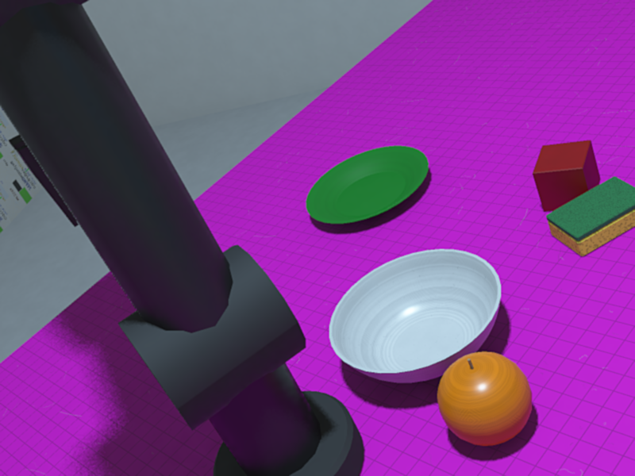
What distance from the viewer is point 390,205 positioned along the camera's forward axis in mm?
1046

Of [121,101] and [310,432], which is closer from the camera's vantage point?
[121,101]

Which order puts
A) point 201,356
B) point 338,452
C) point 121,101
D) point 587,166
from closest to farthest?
1. point 121,101
2. point 201,356
3. point 338,452
4. point 587,166

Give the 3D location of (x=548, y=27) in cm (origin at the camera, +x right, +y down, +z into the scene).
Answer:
(35.2, -32.1, 129.2)

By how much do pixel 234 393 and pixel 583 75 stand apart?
720 mm

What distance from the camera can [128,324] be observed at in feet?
2.11

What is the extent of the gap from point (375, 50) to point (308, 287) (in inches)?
25.27

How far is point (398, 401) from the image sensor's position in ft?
2.58

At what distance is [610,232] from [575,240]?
0.04 meters

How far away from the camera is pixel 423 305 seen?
86.4cm

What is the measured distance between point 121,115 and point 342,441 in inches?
13.31

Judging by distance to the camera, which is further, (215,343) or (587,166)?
(587,166)

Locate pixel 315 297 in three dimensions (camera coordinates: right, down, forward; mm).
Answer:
(-2, 67, 967)

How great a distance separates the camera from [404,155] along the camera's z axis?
3.660ft

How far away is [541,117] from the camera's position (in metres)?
1.09

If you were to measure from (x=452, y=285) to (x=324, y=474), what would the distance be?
24.9cm

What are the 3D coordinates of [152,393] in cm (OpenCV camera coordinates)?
(-18.2, 17.3, 93.9)

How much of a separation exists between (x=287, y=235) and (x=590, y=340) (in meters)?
0.46

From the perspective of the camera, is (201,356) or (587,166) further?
(587,166)

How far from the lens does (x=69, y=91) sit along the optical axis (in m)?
0.53

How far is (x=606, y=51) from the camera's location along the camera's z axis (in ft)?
3.82

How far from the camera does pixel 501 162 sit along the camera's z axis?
104.2 cm

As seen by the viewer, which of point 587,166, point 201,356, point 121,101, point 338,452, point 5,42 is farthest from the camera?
point 587,166
